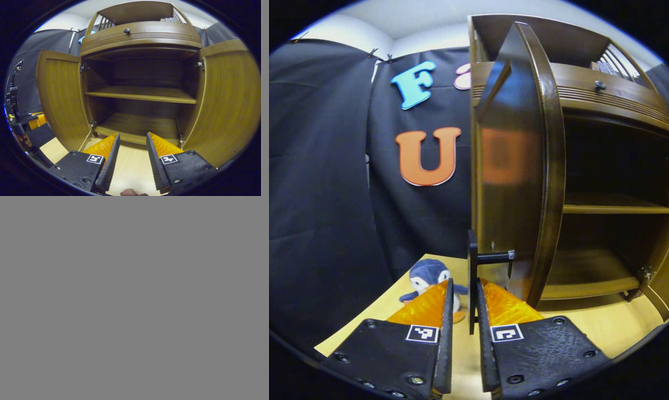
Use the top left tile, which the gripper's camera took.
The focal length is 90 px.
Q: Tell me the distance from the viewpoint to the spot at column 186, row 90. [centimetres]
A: about 42.2 centimetres
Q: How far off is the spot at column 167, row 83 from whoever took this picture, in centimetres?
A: about 54.7 centimetres
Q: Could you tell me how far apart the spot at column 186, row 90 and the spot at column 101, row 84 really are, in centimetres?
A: about 52.2 centimetres
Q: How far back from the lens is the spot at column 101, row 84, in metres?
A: about 0.544 metres
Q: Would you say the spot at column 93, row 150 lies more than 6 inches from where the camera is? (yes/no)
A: no
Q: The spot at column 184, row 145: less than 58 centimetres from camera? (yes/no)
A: yes
